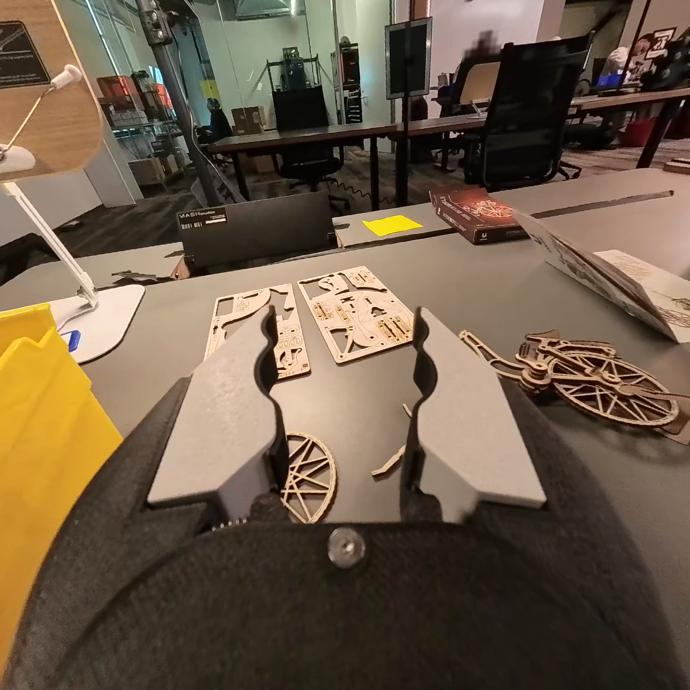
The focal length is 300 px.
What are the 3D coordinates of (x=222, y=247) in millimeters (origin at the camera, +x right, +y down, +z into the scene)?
(-204, -165, 510)

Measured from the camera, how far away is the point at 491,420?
0.255 ft

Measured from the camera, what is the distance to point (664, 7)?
4.05 meters

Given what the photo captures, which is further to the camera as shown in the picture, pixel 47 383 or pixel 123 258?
pixel 123 258

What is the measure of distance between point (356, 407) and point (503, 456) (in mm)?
153

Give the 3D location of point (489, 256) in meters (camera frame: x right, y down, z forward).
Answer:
(0.184, -0.114, 0.382)

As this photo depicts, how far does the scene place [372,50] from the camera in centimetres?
488.1

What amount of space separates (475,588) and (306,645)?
25 mm

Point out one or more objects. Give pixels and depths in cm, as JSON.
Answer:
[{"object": "pale spoked wooden wheel", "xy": [310, 478], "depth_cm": 18.1}]

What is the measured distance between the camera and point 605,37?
15.305ft

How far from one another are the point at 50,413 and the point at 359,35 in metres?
6.86

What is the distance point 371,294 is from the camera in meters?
0.33

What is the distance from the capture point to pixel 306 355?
264 millimetres

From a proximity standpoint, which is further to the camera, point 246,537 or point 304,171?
point 304,171

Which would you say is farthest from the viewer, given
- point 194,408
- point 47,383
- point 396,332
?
point 396,332

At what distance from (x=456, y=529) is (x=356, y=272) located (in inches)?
13.85

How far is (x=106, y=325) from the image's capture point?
1.106 feet

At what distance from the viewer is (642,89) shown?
2.30 meters
